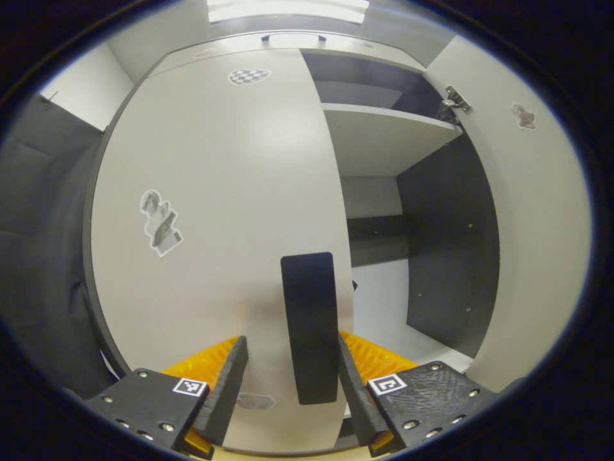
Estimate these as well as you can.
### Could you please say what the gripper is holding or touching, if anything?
The gripper's fingers are on either side of the long dark handle on the pale door, though it isn't clear whether they are touching it.

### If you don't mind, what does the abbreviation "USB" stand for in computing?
Universal Serial Bus

### How far does the spot at pixel column 378, row 236 lie from the point of view of this shot? (Unit: cm)
50.5

### Which of the pale shelf seen at column 384, row 138 or the spot at pixel column 322, row 285 is the shorter distance from the camera?
spot at pixel column 322, row 285

### Depth reading at the spot at pixel column 424, row 271? (Unit: cm)
39.9

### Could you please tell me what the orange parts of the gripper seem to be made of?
They seem to be made of a flexible, rubbery plastic.

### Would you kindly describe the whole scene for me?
A two-fingered gripper with orange and black parts is in front of a pale cabinet, seen through a fisheye lens. The door on the right is open, showing a dark interior with a light shelf, while a pale door with grey stickers and a long dark handle fills the left side. Dark fabric hangs at the far left.

